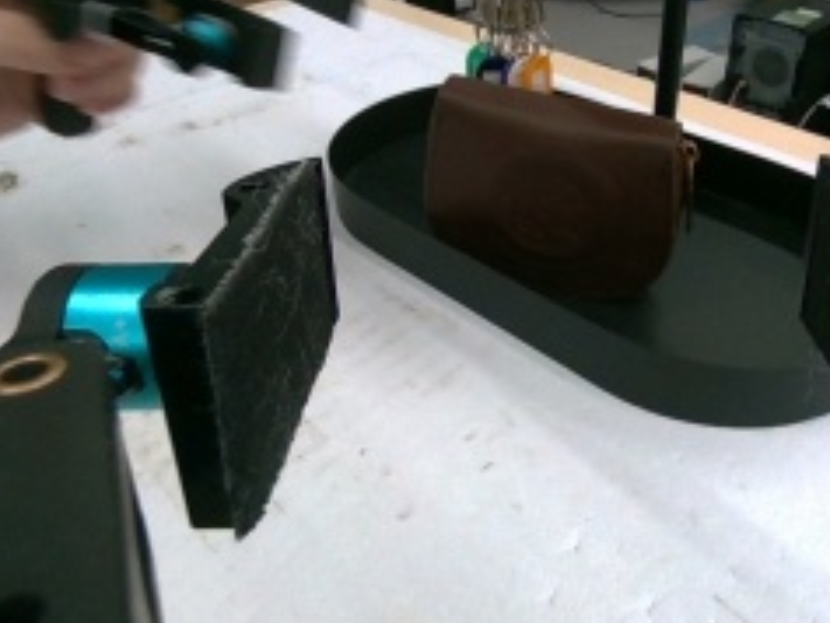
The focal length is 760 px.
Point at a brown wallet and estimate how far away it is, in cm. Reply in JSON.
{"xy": [555, 173], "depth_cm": 29.4}
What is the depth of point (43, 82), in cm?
30.7
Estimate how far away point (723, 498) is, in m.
0.248
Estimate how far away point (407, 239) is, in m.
0.340
